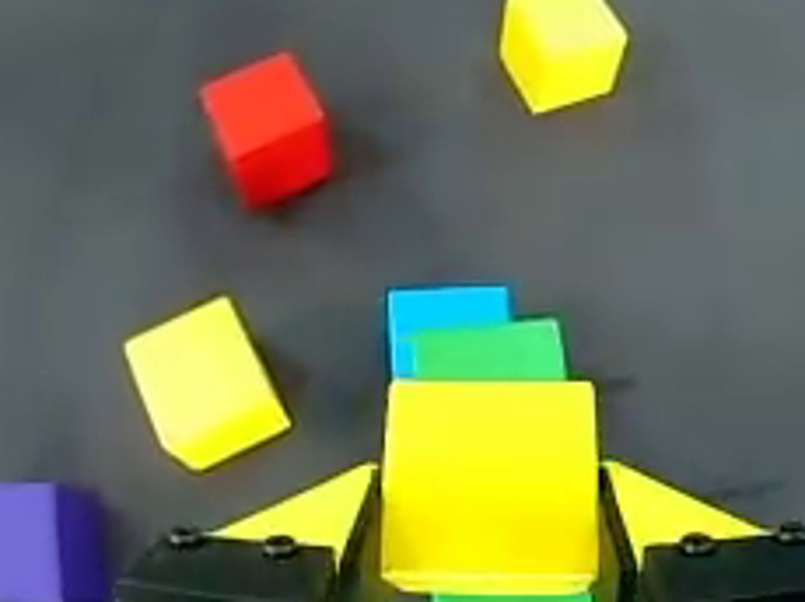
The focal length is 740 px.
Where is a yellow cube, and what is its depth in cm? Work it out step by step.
Position in the image: (558, 29)
Edge pixels: (502, 62), (622, 25)
Span in pixels = √((622 - 502)² + (62 - 25)²) = 126 px
True span ≈ 4.3 cm
Distance from the camera = focal length × true span / span in pixels = 740 × 4.3 / 126 = 25.3 cm
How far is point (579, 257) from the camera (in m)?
0.225
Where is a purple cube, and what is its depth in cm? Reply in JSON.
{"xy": [29, 530], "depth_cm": 13.5}
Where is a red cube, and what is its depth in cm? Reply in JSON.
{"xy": [271, 127], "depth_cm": 20.2}
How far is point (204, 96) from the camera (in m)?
0.205
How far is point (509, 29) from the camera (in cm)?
24.7
